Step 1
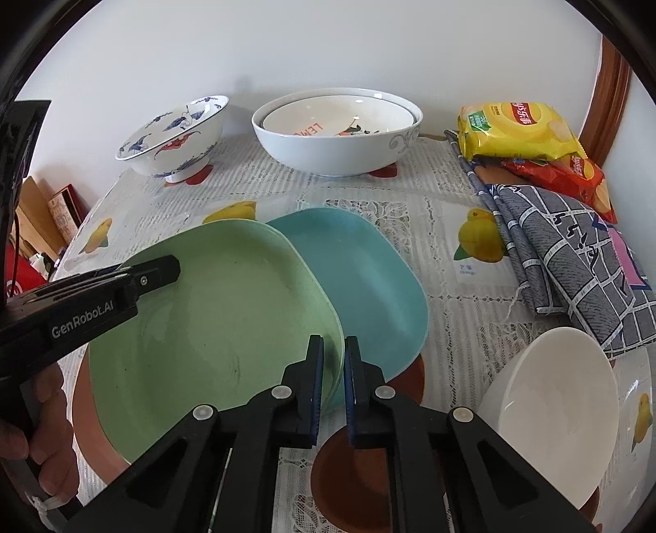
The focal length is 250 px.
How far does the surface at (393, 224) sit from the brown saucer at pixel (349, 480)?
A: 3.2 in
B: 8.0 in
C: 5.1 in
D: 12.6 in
B
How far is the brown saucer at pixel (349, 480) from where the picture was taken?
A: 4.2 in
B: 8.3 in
A
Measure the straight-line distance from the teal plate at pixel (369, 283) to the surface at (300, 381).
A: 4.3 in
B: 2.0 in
A
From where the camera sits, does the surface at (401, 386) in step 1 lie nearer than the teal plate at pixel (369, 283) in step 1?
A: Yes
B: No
A
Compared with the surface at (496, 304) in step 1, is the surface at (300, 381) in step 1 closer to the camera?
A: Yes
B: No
A
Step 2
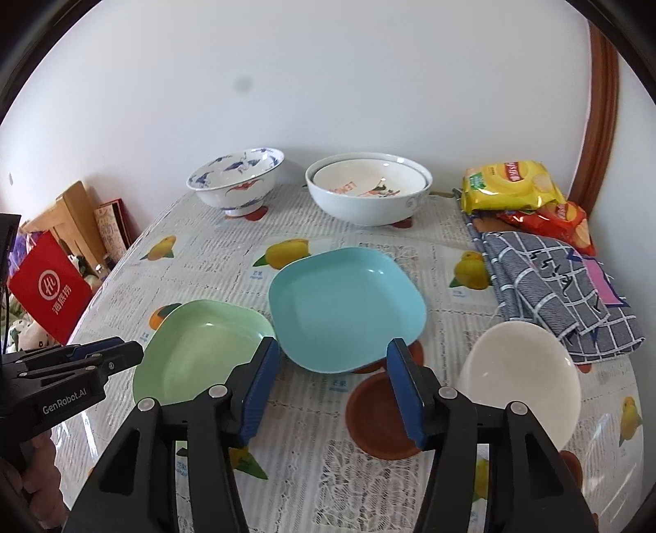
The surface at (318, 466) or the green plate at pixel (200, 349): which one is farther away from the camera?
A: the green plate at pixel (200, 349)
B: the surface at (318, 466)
A
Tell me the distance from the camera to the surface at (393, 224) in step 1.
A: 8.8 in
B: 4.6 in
A
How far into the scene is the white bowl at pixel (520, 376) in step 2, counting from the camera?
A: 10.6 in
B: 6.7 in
B
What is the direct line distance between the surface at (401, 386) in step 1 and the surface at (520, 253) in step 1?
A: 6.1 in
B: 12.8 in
A
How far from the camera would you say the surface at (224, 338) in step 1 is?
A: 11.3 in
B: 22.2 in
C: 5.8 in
C
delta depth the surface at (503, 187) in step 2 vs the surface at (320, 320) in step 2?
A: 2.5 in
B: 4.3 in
A
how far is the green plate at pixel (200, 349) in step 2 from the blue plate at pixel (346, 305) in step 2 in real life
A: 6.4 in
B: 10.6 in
A
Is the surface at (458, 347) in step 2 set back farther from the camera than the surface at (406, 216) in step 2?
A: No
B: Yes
A
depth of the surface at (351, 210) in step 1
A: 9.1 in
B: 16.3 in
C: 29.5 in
A
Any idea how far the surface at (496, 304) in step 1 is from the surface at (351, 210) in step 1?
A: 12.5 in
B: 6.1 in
B
